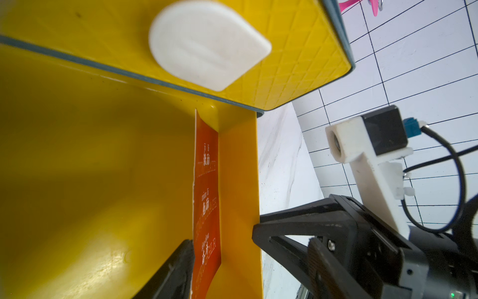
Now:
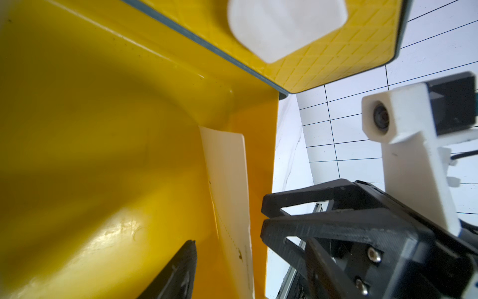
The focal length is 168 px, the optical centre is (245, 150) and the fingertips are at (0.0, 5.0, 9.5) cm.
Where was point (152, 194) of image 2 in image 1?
[138, 217]
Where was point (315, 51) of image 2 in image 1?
[268, 73]
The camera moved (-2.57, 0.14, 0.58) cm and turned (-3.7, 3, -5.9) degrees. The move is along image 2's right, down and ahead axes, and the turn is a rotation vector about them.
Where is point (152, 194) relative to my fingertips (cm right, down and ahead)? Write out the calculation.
Match in image 1: (138, 217)
Lens distortion: small
Corrected for the turn = (138, 217) rotated by (3.7, -3, 5.9) degrees = (122, 195)
Shift in x = 122 − 152 = -30 px
Pixels from centre = 122 − 245 = -123 px
Depth = (focal length × move right − pixels from centre × move ahead) ÷ shift = (168 × (-2.57) − (-123) × 0.58) ÷ (-30) = (-431.76 − (-71.34)) ÷ (-30) = -360.42 ÷ (-30) = 12.0 cm
Right of the camera ≈ -6.7 cm
Down from the camera ≈ 3.0 cm
Offset = (right, down, depth) − fingertips = (-6.7, 3.0, 12.0) − (0.0, 5.0, 9.5) = (-6.7, -2.0, 2.5) cm
Between the fingers? no
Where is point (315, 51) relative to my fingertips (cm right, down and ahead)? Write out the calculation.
Match in image 1: (268, 73)
Lens distortion: small
Corrected for the turn = (268, 73) rotated by (3.7, -3, 5.9) degrees = (268, 63)
Shift in x = 268 − 315 = -47 px
Pixels from centre = 268 − 245 = 23 px
Depth = (focal length × move right − pixels from centre × move ahead) ÷ shift = (168 × (-2.57) − 23 × 0.58) ÷ (-47) = (-431.76 − 13.34) ÷ (-47) = -445.1 ÷ (-47) = 9.5 cm
Right of the camera ≈ 3.9 cm
Down from the camera ≈ -5.2 cm
Offset = (right, down, depth) − fingertips = (3.9, -5.2, 9.5) − (0.0, 5.0, 9.5) = (3.9, -10.2, 0.0) cm
Between the fingers? no
